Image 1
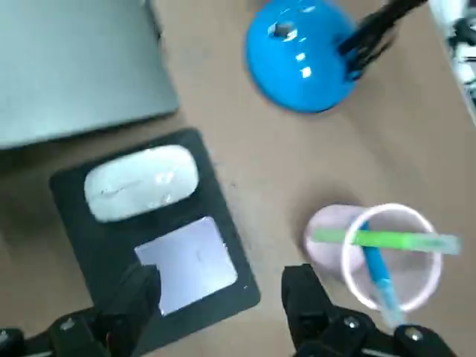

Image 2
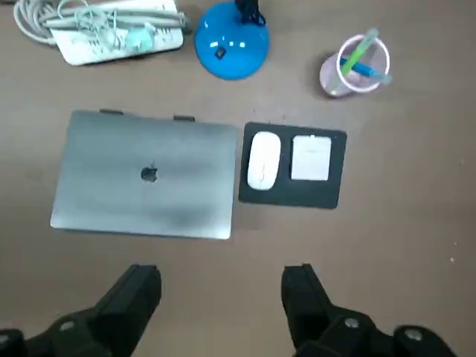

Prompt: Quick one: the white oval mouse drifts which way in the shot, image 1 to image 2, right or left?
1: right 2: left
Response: 1

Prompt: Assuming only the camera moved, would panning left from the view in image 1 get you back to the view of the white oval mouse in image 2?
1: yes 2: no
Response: 1

